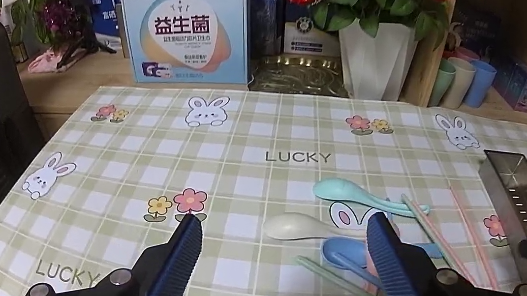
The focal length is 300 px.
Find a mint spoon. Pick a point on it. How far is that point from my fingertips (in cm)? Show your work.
Where the fingertips would meet: at (282, 217), depth: about 13.1 cm
Mint spoon: at (349, 192), depth: about 37.7 cm
Ahead = object depth - fingertip depth = 37.7 - 13.1 = 24.6 cm
Right of the fingertips: about 8.5 cm
Down from the fingertips: about 3.5 cm
Distance = sqrt(ahead^2 + right^2 + down^2) = sqrt(24.6^2 + 8.5^2 + 3.5^2) = 26.3 cm
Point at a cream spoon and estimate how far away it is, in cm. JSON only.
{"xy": [300, 227], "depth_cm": 32.2}
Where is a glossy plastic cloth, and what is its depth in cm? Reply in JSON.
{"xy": [236, 165], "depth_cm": 41.2}
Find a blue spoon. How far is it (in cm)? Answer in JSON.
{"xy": [344, 251], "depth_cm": 29.3}
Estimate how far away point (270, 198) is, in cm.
36.9
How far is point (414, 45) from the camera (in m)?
0.52
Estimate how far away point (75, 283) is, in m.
0.24
